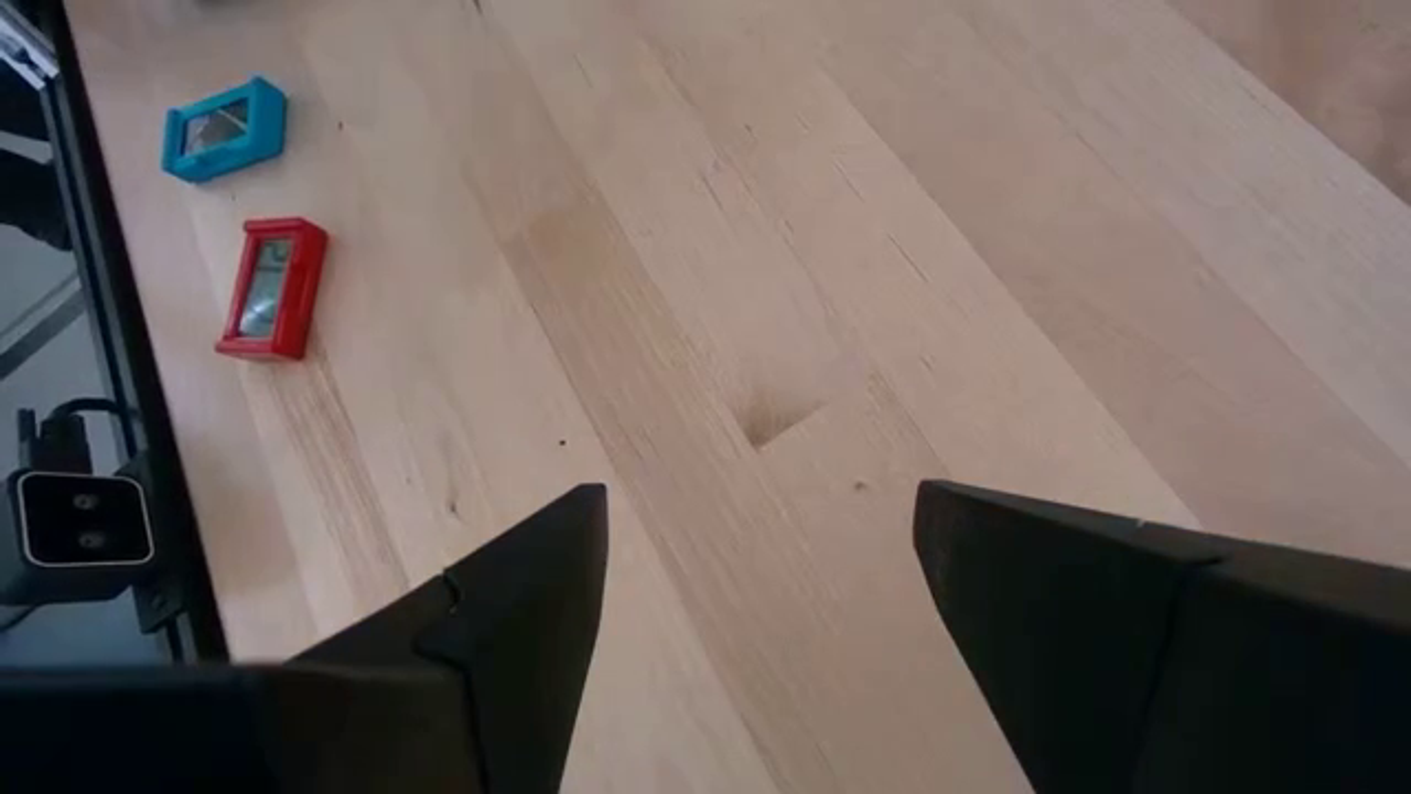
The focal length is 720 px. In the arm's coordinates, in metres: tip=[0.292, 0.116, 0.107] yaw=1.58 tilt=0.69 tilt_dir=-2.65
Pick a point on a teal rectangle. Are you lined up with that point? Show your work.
Teal rectangle: at (225, 129)
Where the gripper would land if it went straight down: (883, 545)
Offset right in the image ~ -0.303 m
Offset up in the image ~ 0.204 m
Image right, in the arm's axes = (cos(yaw), sin(yaw)) = (cos(1.58), sin(1.58)) = (-0.009, 1.000)
Image up, in the arm's axes = (-sin(yaw), cos(yaw)) = (-1.000, -0.009)
Move = offset right * image right + offset up * image up = -0.303 * (-0.009, 1.000) + 0.204 * (-1.000, -0.009) = (-0.201, -0.305) m
New position = tip + move = (0.292, 0.116) + (-0.201, -0.305) = (0.091, -0.189) m
Length of the move = sqrt((-0.201)**2 + (-0.305)**2) = 0.365 m
Lined up (within 0.02 m)? 0.365 >= 0.02, so no
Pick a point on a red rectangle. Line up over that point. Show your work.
Red rectangle: at (274, 287)
Where the gripper would land if it went straight down: (883, 545)
Offset right in the image ~ -0.255 m
Offset up in the image ~ 0.113 m
Image right, in the arm's axes = (cos(yaw), sin(yaw)) = (cos(1.58), sin(1.58)) = (-0.009, 1.000)
Image up, in the arm's axes = (-sin(yaw), cos(yaw)) = (-1.000, -0.009)
Move = offset right * image right + offset up * image up = -0.255 * (-0.009, 1.000) + 0.113 * (-1.000, -0.009) = (-0.111, -0.256) m
New position = tip + move = (0.292, 0.116) + (-0.111, -0.256) = (0.181, -0.140) m
Length of the move = sqrt((-0.111)**2 + (-0.256)**2) = 0.279 m
Already lined up (within 0.02 m)? 0.279 >= 0.02, so no
